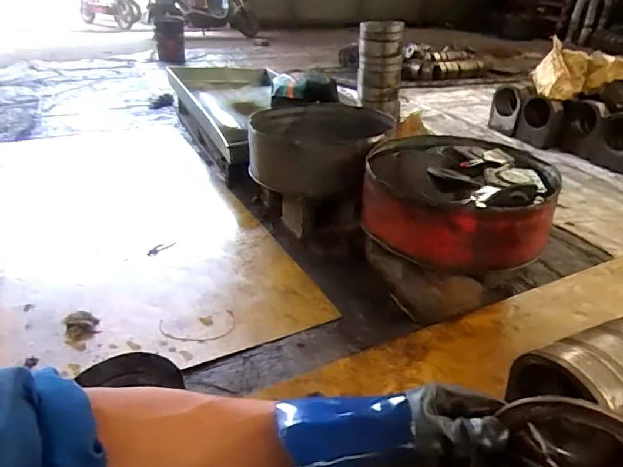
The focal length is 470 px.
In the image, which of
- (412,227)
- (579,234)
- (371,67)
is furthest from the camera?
(371,67)

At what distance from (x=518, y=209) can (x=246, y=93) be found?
1776 millimetres

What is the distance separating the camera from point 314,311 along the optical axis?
1377 millimetres

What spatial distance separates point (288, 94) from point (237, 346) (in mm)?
1137

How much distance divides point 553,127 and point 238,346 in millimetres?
2204

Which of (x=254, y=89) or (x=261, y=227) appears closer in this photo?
(x=261, y=227)

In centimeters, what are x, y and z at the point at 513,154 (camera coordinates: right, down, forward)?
(63.0, -24.8, 146.8)

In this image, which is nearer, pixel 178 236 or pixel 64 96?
pixel 178 236

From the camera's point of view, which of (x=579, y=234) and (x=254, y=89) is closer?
(x=579, y=234)

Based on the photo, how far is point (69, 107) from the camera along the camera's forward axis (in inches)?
95.18

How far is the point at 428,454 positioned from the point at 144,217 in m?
1.64

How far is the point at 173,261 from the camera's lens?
60.96 inches

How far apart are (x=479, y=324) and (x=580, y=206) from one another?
3.404 ft

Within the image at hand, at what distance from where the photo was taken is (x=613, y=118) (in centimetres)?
235.4

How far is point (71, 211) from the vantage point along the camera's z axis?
1.80 meters

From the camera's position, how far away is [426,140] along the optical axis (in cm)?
160.2

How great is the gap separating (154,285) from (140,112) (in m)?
1.32

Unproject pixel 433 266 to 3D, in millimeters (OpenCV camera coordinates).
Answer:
(341, 92, 1316)

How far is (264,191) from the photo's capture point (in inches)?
71.95

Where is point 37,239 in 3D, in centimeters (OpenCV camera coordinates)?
(-93.6, 2.2, 160.6)

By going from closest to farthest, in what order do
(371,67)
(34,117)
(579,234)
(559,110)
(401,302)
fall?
(401,302)
(579,234)
(371,67)
(34,117)
(559,110)

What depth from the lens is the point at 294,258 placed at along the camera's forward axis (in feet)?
5.19

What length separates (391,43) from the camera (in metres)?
1.99
